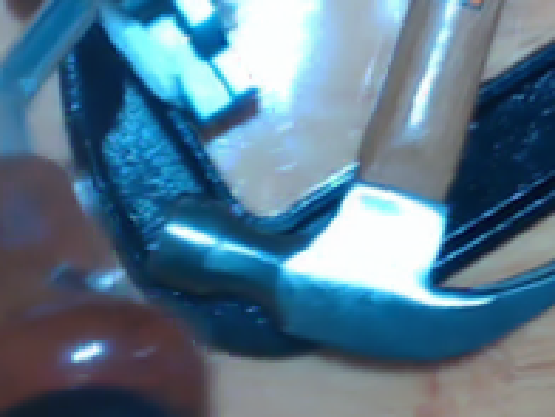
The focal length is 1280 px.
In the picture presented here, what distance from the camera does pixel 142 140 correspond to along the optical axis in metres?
0.400

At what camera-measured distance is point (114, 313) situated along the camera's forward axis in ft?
0.621

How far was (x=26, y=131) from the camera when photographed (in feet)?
0.894

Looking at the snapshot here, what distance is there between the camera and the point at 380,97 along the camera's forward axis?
1.283 feet

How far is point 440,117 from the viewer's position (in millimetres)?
381

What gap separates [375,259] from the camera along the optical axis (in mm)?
377

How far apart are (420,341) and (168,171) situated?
0.095m

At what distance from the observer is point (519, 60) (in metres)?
0.405

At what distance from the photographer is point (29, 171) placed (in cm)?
23.6

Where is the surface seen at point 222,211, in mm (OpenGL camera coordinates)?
(-17, -1, -385)

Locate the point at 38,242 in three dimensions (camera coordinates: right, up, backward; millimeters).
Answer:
(-40, -6, -210)

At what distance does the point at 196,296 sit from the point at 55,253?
19.0 centimetres

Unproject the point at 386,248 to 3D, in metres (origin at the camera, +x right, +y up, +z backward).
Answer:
(0.032, -0.012, -0.378)

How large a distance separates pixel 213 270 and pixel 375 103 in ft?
0.271

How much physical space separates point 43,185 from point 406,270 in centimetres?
16.8

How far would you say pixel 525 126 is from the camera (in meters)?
0.409
